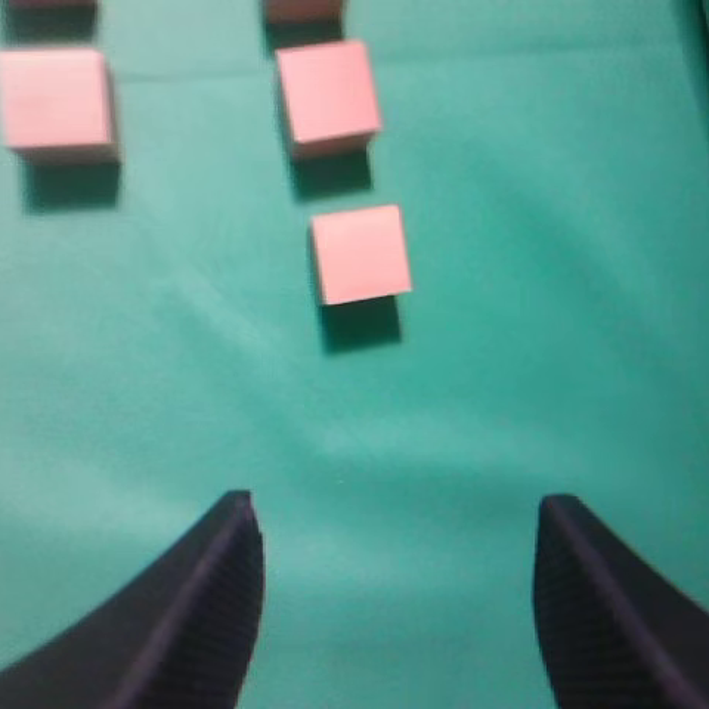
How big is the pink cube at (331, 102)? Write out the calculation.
True size ≈ 3.7 cm
Edge pixels: (322, 44), (339, 152)
Size in the image = √((339 - 322)² + (152 - 44)²) = 109 px
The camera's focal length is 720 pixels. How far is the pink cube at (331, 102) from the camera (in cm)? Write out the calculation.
Depth = focal length × true size / size in the image = 720 × 3.7 / 109 = 24.4 cm
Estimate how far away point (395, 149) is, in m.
0.281
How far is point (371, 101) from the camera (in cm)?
25.5
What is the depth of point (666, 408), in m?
0.300
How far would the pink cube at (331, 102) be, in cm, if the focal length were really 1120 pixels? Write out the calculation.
Depth = focal length × true size / size in the image = 1120 × 3.7 / 109 = 38.0 cm
